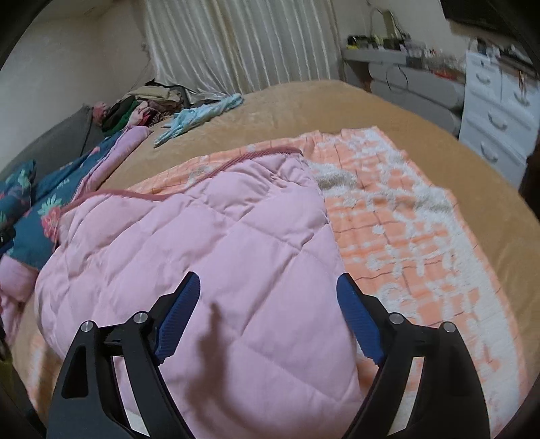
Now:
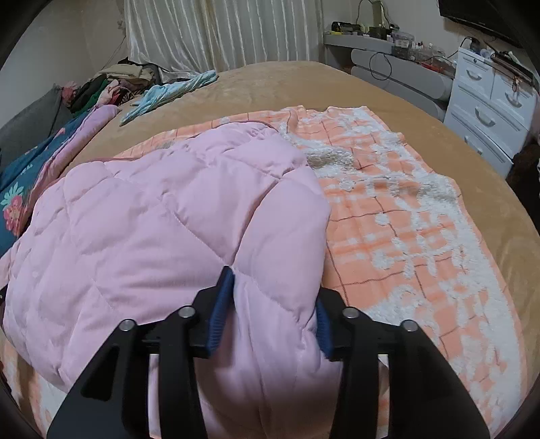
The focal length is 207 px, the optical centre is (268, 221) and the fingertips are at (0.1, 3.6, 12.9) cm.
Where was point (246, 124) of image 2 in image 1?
[268, 154]
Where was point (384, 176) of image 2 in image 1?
[383, 193]
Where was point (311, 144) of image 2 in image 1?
[323, 168]
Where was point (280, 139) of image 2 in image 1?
[297, 165]
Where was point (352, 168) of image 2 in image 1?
[356, 187]
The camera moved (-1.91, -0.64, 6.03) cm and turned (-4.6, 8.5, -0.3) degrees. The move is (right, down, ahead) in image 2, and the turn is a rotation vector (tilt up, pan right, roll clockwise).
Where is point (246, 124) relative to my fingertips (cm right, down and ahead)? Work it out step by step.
Same point in image 1: (268, 154)
Lens distortion: too large to triangulate
Depth ≈ 22.5 cm
Right of the camera ≈ -2.6 cm
Down from the camera ≈ -11.4 cm
From the fingertips = (right, down, depth) - fingertips = (-2.6, -11.4, 22.5) - (0.1, 3.6, 12.9) = (-2.7, -15.0, 9.6) cm
Between the fingers? no
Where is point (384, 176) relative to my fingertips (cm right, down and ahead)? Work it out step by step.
Same point in image 1: (383, 193)
Lens distortion: significant, but it mostly cancels in the depth
With the camera's turn undone = (383, 193) rotated by (4.6, -8.5, 0.3) degrees = (347, 179)
Shift in x = 347 - 384 = -37 px
Pixels from centre = 347 - 268 = 79 px
Depth = (focal length * move right - pixels from centre * move ahead) / shift = (207 * (-1.91) - 79 * 6.03) / (-37) = (-395.37 - 476.37) / (-37) = -871.74 / (-37) = 23.6 cm
Right of the camera ≈ 15.3 cm
Down from the camera ≈ -5.8 cm
From the fingertips = (right, down, depth) - fingertips = (15.3, -5.8, 23.6) - (0.1, 3.6, 12.9) = (15.2, -9.4, 10.7) cm
Between the fingers? no
